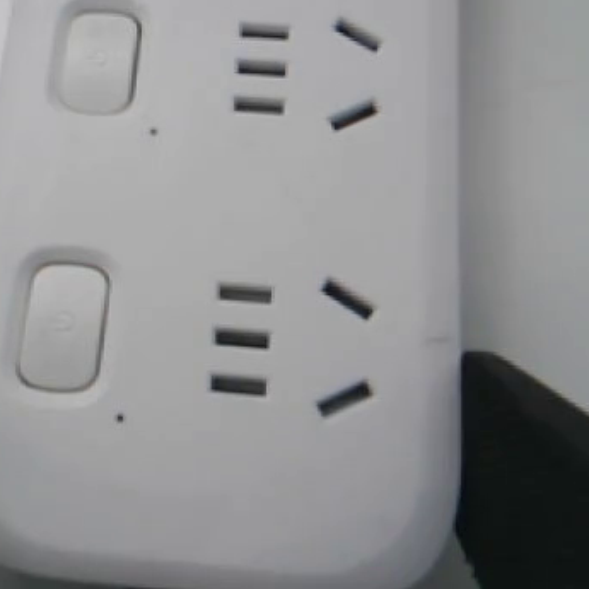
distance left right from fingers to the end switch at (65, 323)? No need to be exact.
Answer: 2 cm left
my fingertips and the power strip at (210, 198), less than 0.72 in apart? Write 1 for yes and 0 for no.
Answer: 0
